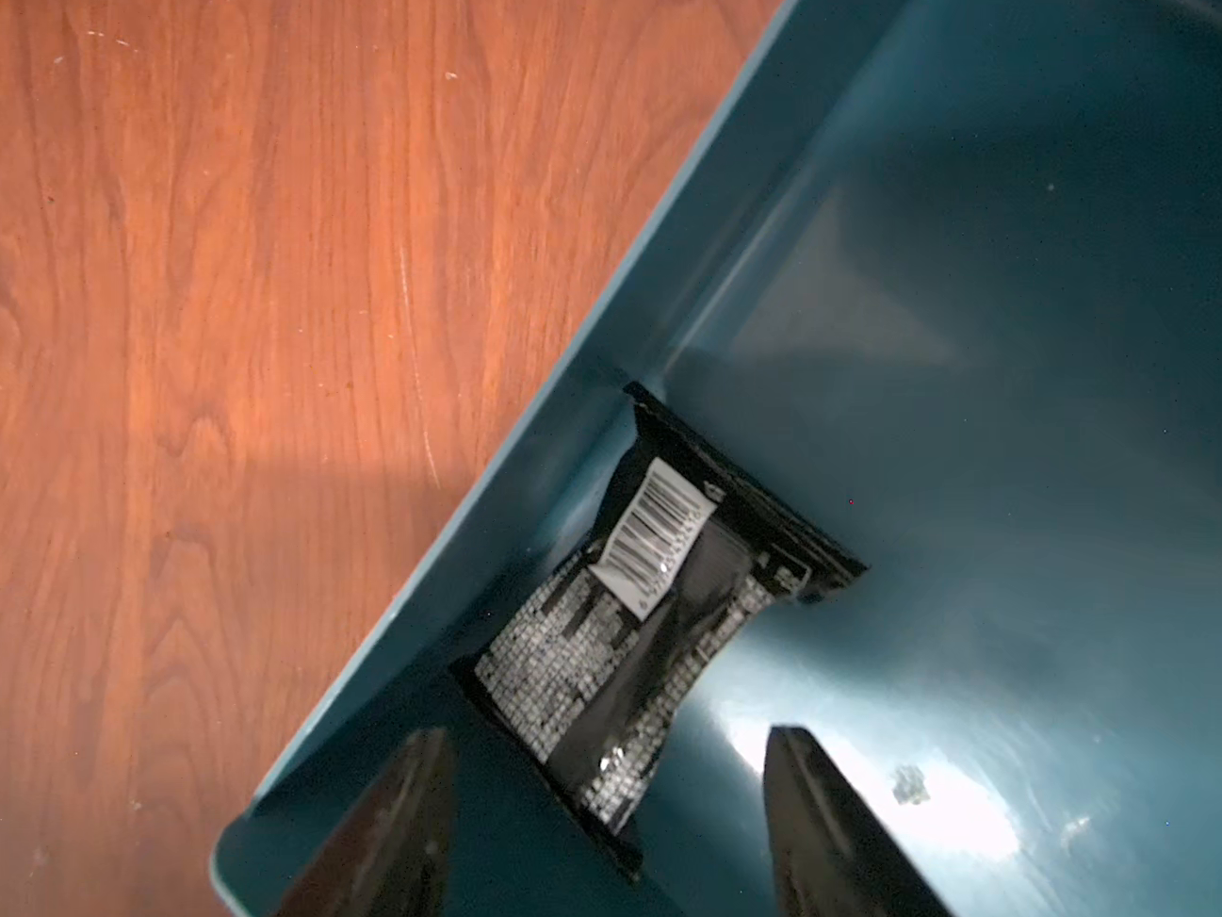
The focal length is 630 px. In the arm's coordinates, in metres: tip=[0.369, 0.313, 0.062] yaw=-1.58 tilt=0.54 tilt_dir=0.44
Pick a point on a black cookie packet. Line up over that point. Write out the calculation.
Black cookie packet: pixel (695, 547)
Spot straight below the gripper: (655, 709)
Offset right in the image ≈ 0.008 m
Offset up in the image ≈ 0.028 m
Image right, in the arm's axes = (cos(yaw), sin(yaw)) = (cos(-1.58), sin(-1.58)) = (-0.009, -1.000)
Image up, in the arm's axes = (-sin(yaw), cos(yaw)) = (1.000, -0.009)
Move = offset right · image right + offset up · image up = 0.008 · (-0.009, -1.000) + 0.028 · (1.000, -0.009) = (0.028, -0.008) m
New position = tip + move = (0.369, 0.313) + (0.028, -0.008) = (0.397, 0.305) m
Length of the move = √(0.028² + (-0.008)²) = 0.029 m
Lined up before the move (within 0.02 m)? 0.029 ≥ 0.02, so no
